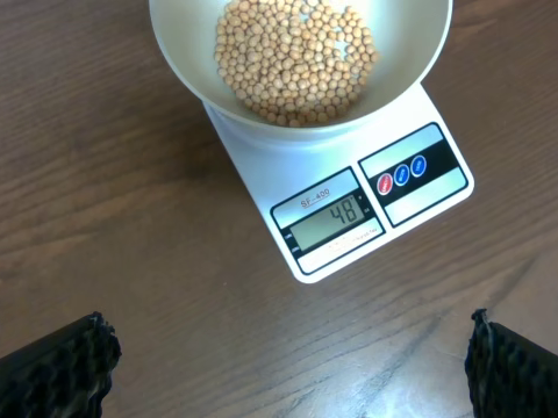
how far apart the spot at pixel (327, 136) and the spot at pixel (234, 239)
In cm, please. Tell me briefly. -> It's about 11.4 cm.
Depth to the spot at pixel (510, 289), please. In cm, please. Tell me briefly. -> It's about 27.2 cm away.
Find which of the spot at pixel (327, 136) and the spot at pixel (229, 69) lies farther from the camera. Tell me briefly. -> The spot at pixel (229, 69) is deeper.
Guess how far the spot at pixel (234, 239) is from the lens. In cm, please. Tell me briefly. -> About 28.8 cm.
